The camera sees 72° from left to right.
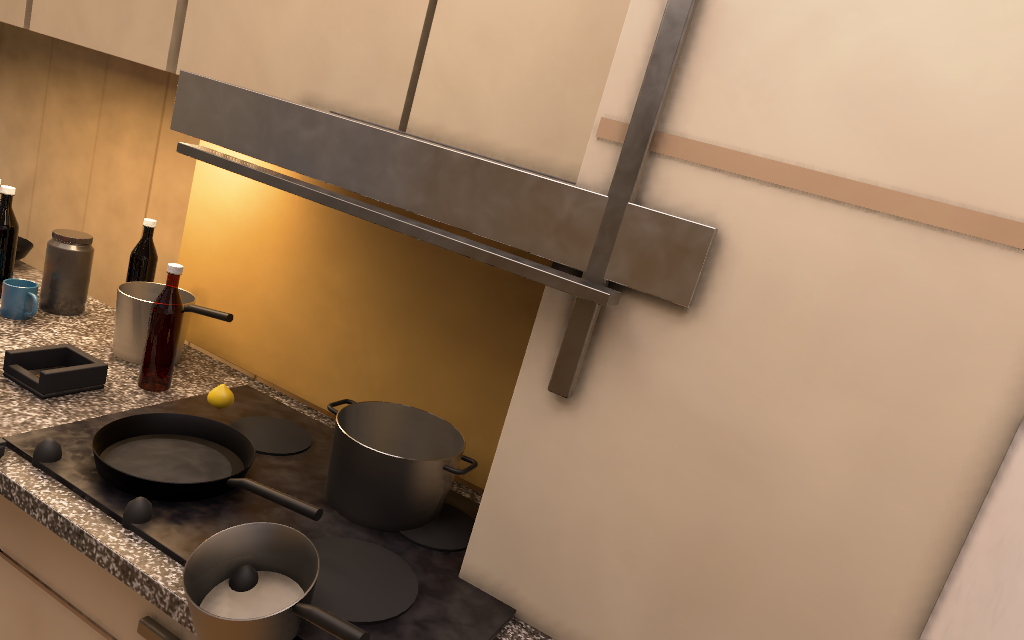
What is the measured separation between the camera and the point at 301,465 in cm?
147.8

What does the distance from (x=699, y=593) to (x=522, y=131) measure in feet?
3.086

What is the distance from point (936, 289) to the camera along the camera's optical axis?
35.80 inches

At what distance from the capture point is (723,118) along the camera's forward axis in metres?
1.002

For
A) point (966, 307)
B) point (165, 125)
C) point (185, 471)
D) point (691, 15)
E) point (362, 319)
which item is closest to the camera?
point (966, 307)

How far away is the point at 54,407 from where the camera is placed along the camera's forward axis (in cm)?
144.9

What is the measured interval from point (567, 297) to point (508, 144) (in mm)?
507

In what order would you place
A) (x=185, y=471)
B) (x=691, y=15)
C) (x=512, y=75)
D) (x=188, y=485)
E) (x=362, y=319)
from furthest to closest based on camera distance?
1. (x=362, y=319)
2. (x=512, y=75)
3. (x=185, y=471)
4. (x=188, y=485)
5. (x=691, y=15)

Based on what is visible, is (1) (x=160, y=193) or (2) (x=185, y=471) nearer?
(2) (x=185, y=471)

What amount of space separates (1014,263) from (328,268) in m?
1.362

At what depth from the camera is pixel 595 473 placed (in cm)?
112.8

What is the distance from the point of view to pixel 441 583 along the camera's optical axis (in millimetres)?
1221

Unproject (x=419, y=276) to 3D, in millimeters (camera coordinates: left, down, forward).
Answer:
(211, -99, 1612)

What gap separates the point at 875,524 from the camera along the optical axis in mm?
962

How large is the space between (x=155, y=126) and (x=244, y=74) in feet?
2.410

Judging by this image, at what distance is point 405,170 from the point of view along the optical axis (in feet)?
3.964

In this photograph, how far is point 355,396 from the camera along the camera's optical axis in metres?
1.717

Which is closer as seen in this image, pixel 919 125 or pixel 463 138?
pixel 919 125

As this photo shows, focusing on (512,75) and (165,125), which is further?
(165,125)

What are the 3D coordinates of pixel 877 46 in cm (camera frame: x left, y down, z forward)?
(-47.2, -35.4, 91.5)

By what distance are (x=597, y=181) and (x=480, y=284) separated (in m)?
0.520

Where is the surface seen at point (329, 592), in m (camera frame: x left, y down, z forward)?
(0.284, 0.424, 1.101)

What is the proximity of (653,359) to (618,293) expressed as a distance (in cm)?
11.7
